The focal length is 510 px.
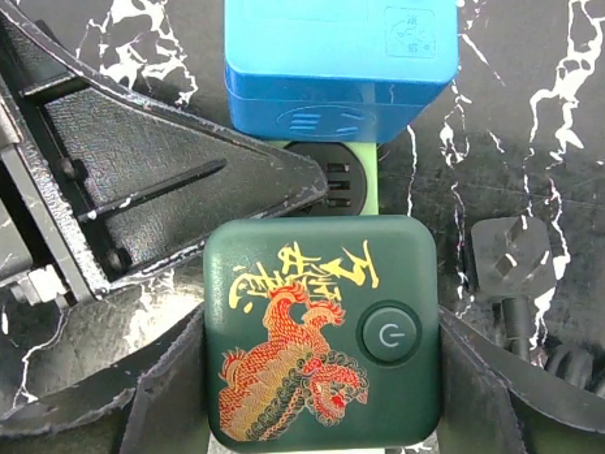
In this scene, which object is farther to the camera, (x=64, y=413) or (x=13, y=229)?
(x=13, y=229)

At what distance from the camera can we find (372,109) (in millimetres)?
160

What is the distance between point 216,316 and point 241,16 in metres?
0.077

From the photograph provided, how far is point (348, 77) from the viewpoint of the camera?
0.452 feet

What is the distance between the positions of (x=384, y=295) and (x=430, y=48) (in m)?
0.071

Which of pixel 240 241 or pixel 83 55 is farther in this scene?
pixel 83 55

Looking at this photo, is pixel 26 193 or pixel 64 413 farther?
pixel 26 193

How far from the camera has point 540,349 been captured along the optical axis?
22.9 cm

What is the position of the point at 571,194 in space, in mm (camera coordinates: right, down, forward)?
(127, -15, 234)

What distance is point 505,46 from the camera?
24.5 centimetres

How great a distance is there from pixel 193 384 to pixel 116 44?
0.211 meters

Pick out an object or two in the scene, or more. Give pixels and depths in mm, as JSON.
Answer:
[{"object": "dark green plug", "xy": [298, 285], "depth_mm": 117}, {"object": "loose black plug", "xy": [509, 259], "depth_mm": 217}]

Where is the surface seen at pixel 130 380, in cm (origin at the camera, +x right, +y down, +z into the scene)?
(-3.1, 2.7, 9.1)

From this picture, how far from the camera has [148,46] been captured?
26.6cm

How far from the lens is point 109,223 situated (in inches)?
6.36

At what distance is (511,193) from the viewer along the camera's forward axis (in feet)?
0.779

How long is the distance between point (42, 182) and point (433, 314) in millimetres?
110

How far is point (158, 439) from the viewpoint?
0.303 feet
